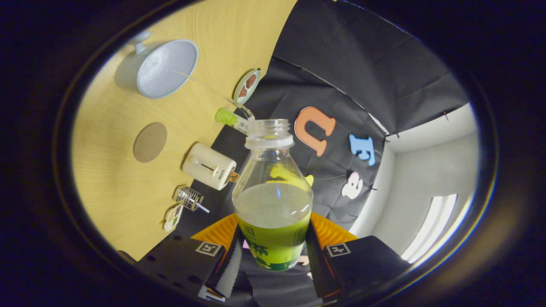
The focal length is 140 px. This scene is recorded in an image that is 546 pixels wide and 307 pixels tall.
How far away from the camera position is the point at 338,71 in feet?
2.456

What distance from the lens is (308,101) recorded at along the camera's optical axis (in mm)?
863

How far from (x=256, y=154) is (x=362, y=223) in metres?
1.768

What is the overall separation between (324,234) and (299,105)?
0.883 metres

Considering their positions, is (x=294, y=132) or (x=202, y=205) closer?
(x=202, y=205)

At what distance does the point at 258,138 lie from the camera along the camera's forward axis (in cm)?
9.7

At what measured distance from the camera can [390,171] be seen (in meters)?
1.440

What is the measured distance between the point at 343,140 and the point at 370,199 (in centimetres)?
95.0

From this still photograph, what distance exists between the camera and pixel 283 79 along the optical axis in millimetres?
812

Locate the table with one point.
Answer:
(115,128)

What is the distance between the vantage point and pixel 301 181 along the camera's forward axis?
0.340 feet

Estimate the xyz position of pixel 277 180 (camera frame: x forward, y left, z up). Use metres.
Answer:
(0.097, 0.000, -0.020)

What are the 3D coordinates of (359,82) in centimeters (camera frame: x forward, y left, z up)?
(77.0, -64.7, 65.8)

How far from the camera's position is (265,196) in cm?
9.3

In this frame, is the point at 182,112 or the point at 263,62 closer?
the point at 182,112

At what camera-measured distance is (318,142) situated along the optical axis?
0.879 meters

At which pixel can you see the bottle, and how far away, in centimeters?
(273,200), 9.2 centimeters

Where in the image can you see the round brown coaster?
(150, 142)

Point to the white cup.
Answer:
(164, 68)

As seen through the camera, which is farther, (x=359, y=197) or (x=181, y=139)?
(x=359, y=197)

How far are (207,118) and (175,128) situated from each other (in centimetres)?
18.5
